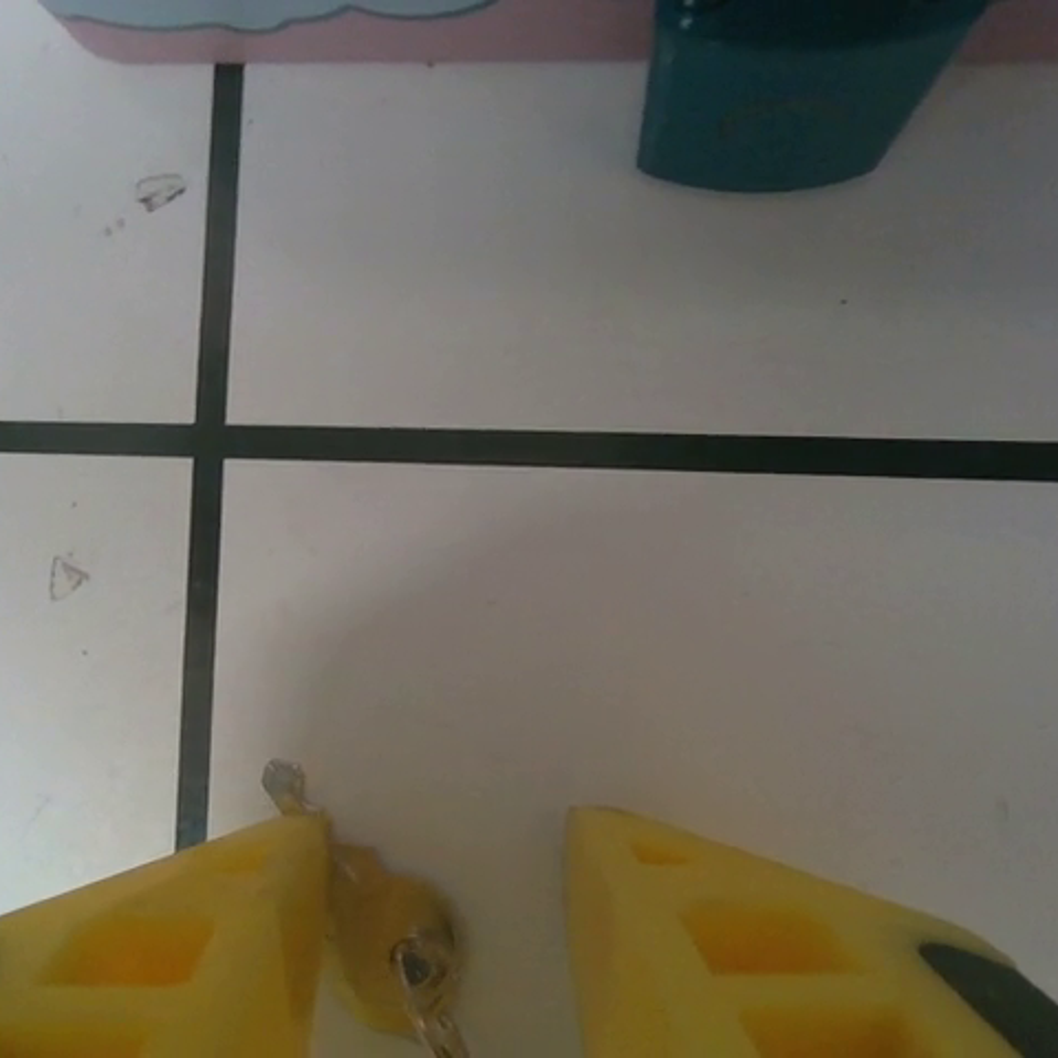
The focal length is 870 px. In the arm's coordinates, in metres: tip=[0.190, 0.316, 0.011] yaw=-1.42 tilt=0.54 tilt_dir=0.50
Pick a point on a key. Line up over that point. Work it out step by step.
Key: pixel (382, 937)
Going straight down, the gripper lands at: (449, 850)
Offset right in the image ≈ -0.009 m
Offset up in the image ≈ -0.010 m
Image right, in the arm's axes = (cos(yaw), sin(yaw)) = (cos(-1.42), sin(-1.42)) = (0.150, -0.989)
Image up, in the arm's axes = (-sin(yaw), cos(yaw)) = (0.989, 0.150)
Move = offset right × image right + offset up × image up = -0.009 × (0.150, -0.989) + (-0.010) × (0.989, 0.150) = (-0.011, 0.007) m
New position = tip + move = (0.190, 0.316) + (-0.011, 0.007) = (0.179, 0.323) m
Distance to move = √((-0.011)² + 0.007²) = 0.013 m
Lined up already (within 0.02 m)? 0.013 < 0.02, so yes
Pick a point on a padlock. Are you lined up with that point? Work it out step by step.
Padlock: pixel (779, 100)
Going straight down, the gripper lands at: (449, 850)
Offset right in the image ≈ 0.033 m
Offset up in the image ≈ 0.071 m
Image right, in the arm's axes = (cos(yaw), sin(yaw)) = (cos(-1.42), sin(-1.42)) = (0.150, -0.989)
Image up, in the arm's axes = (-sin(yaw), cos(yaw)) = (0.989, 0.150)
Move = offset right × image right + offset up × image up = 0.033 × (0.150, -0.989) + 0.071 × (0.989, 0.150) = (0.075, -0.022) m
New position = tip + move = (0.190, 0.316) + (0.075, -0.022) = (0.265, 0.294) m
Distance to move = √(0.075² + (-0.022)²) = 0.078 m
Lined up (within 0.02 m)? 0.078 ≥ 0.02, so no
